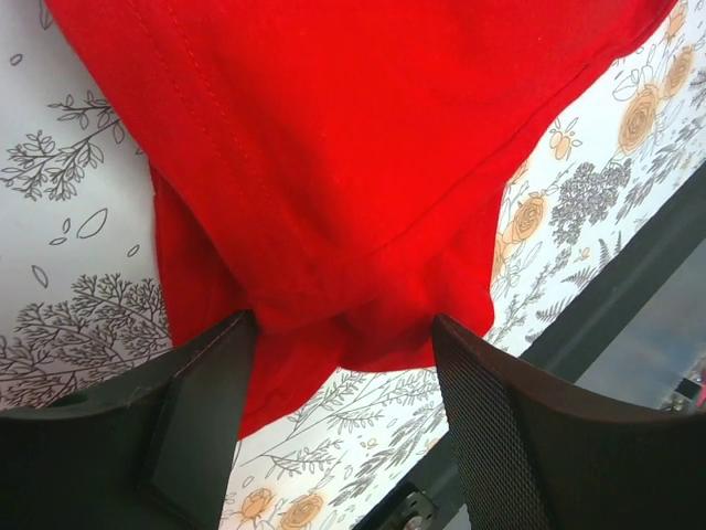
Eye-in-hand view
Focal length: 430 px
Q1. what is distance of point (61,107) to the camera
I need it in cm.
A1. Maybe 11.0 cm.

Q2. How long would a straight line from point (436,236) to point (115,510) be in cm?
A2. Around 11.5 cm, point to point.

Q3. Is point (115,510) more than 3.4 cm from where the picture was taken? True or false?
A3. True.

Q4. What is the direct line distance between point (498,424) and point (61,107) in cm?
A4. About 12.8 cm apart.

